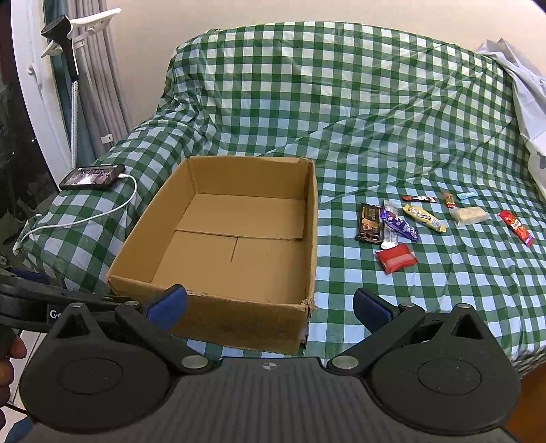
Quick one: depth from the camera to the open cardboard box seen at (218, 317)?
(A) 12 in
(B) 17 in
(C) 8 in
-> (A) 12 in
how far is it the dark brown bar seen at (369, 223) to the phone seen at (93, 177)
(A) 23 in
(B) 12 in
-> (A) 23 in
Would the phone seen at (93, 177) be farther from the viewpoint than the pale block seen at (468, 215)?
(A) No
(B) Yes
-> (A) No
